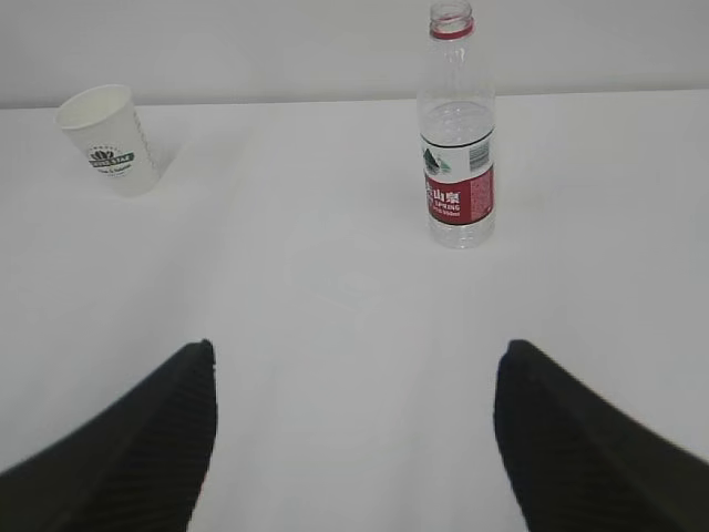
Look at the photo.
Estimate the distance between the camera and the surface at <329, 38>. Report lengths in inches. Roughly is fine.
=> Its depth is about 28 inches.
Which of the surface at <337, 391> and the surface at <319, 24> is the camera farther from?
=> That's the surface at <319, 24>.
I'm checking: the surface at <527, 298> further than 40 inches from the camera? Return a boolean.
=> False
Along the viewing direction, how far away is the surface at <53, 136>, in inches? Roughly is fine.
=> Maybe 31 inches.
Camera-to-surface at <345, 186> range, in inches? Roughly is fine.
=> About 24 inches from the camera.
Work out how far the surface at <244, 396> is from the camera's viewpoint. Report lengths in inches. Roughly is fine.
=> Around 18 inches.
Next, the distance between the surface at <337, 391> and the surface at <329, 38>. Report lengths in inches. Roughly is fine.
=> Somewhere around 18 inches.
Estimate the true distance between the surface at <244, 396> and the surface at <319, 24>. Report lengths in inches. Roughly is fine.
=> Best guess: 19 inches.
